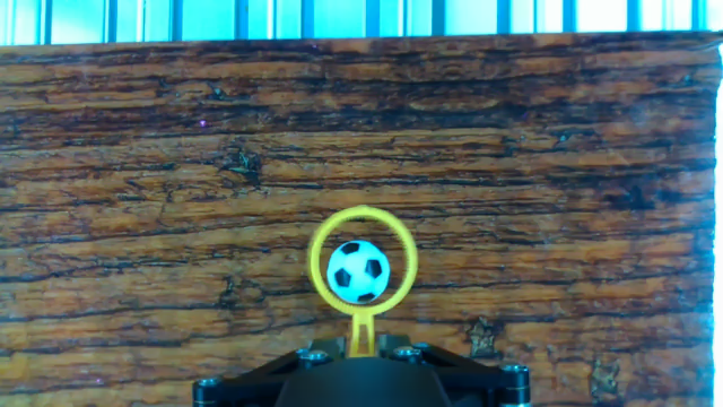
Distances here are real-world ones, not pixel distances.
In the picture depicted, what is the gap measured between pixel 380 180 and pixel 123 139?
15.7 cm

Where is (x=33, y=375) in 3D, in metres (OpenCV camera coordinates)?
(-0.200, 0.099, 0.306)

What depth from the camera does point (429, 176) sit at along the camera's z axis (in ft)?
1.013

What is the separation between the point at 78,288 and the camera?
307 millimetres

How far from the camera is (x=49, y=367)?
306 mm

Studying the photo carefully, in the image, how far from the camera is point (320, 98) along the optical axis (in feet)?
1.018

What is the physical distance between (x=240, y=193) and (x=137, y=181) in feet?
0.205

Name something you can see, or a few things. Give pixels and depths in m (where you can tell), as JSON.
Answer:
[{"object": "bubble ring", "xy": [364, 303]}, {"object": "ball", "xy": [358, 271], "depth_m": 0.273}]

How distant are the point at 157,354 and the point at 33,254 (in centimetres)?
9.6

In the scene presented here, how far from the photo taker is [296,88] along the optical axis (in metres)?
0.310

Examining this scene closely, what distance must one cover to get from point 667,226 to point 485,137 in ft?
0.399

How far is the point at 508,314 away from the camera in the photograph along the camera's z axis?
307 mm

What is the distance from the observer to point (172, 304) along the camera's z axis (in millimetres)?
307

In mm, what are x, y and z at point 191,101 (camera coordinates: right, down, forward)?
(-106, -66, 310)

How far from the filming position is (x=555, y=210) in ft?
1.012
